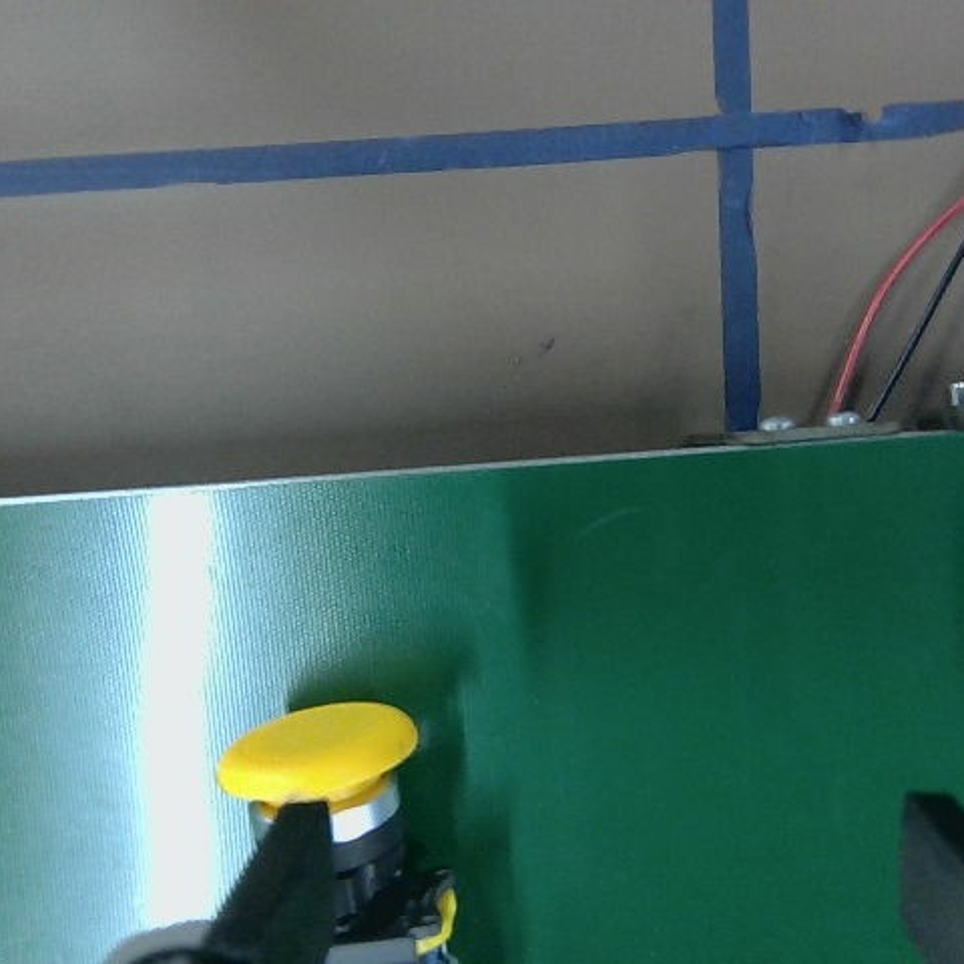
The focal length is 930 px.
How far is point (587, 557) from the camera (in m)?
0.200
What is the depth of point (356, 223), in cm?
26.9
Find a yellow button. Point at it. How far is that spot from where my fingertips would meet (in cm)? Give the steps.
Where the fingertips would meet: pixel (613, 824), depth ≈ 16.0 cm
Yellow button: pixel (330, 752), depth ≈ 19.1 cm
Ahead = object depth - fingertip depth = 19.1 - 16.0 = 3.1 cm
Right of the fingertips ≈ -5.6 cm
Down from the fingertips ≈ -0.3 cm
Straight-line distance = √(ahead² + right² + down²) = √(3.1² + (-5.6)² + (-0.3)²) = 6.4 cm
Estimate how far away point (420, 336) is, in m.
0.270
